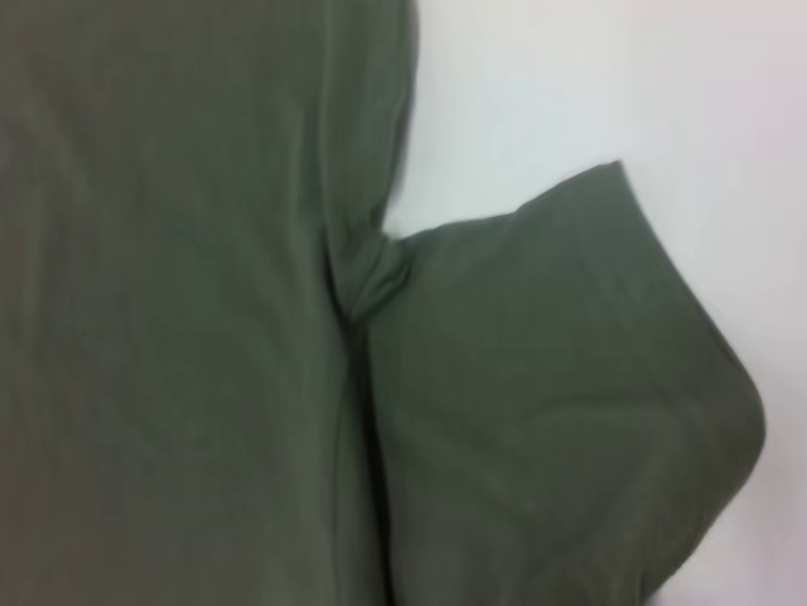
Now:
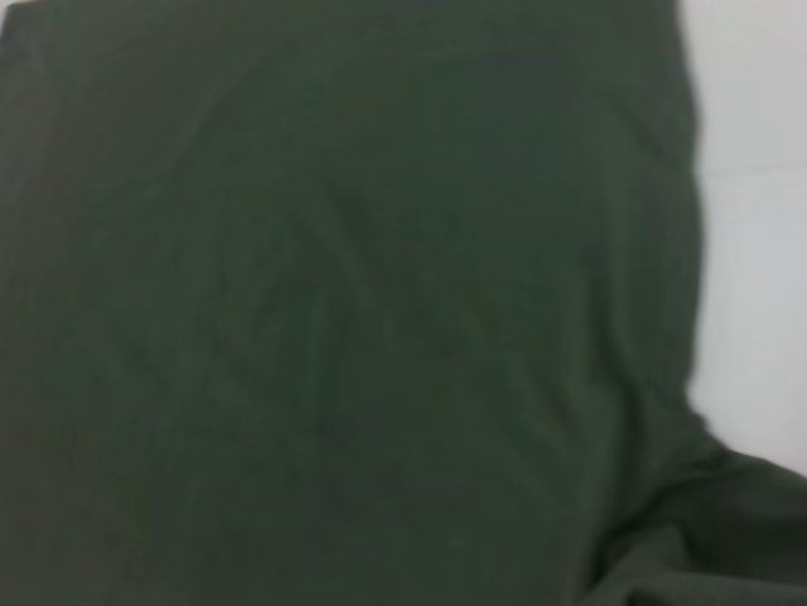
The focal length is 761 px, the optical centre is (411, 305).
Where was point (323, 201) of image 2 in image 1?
[41, 93]
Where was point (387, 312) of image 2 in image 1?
[118, 200]
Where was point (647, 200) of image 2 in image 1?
[372, 23]
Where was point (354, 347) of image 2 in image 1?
[86, 246]
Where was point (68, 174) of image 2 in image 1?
out of view
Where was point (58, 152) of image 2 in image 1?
out of view
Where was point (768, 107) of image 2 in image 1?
out of view
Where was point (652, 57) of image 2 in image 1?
out of view
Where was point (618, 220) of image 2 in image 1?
[345, 51]
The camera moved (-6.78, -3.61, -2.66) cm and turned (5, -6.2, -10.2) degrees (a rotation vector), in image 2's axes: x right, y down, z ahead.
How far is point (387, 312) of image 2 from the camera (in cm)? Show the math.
Same point in image 1: (118, 200)
Lens distortion: small
Corrected for the turn = (118, 200) rotated by (-5, 6.2, 10.2) degrees = (227, 228)
Shift in x = 227 - 387 = -160 px
Pixels from centre = 227 - 411 = -184 px
Depth = (focal length × move right - pixels from centre × move ahead) / shift = (761 × (-6.78) - (-184) × (-2.66)) / (-160) = (-5159.58 - 489.44) / (-160) = -5649.02 / (-160) = 35.3 cm
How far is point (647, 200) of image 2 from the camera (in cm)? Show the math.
Same point in image 1: (372, 23)
Lens distortion: small
Corrected for the turn = (372, 23) rotated by (-5, 6.2, 10.2) degrees = (498, 100)
Shift in x = 498 - 647 = -149 px
Pixels from centre = 498 - 411 = 87 px
Depth = (focal length × move right - pixels from centre × move ahead) / shift = (761 × (-6.78) - 87 × (-2.66)) / (-149) = (-5159.58 - (-231.42)) / (-149) = -4928.16 / (-149) = 33.1 cm
